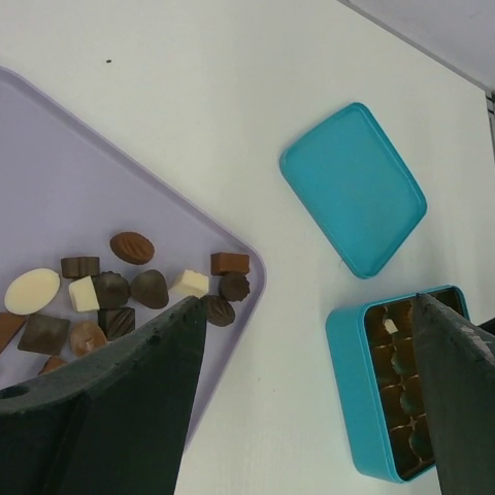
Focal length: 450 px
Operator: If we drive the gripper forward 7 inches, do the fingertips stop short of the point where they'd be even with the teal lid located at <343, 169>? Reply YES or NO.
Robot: YES
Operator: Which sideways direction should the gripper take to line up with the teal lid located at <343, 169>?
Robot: right
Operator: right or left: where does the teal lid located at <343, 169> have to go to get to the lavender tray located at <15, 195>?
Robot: left
